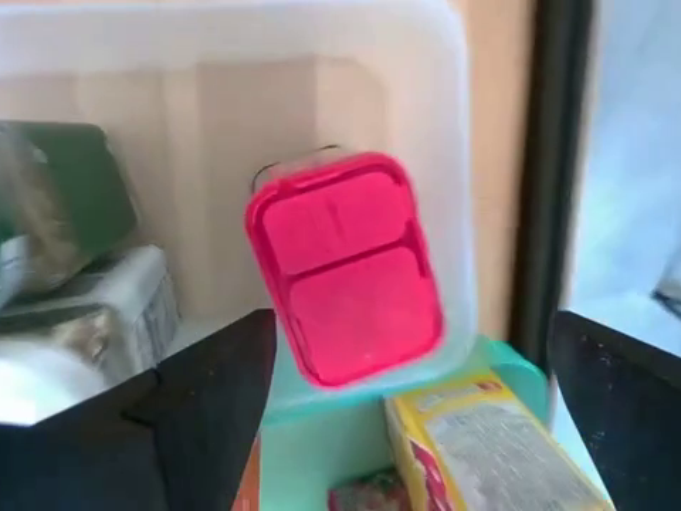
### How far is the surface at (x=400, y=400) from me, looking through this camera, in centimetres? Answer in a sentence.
The distance from the camera to the surface at (x=400, y=400) is 18.5 centimetres.

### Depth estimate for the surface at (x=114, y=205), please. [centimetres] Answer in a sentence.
The camera sees the surface at (x=114, y=205) at a depth of 17.5 centimetres.

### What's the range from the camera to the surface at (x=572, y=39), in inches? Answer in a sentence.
The camera is separated from the surface at (x=572, y=39) by 7.5 inches.

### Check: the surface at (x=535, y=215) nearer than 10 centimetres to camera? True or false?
false

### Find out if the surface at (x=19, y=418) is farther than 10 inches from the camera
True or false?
false

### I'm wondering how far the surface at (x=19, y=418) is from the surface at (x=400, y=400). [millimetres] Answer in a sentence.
Going straight from the surface at (x=400, y=400) to the surface at (x=19, y=418) covers 126 millimetres.

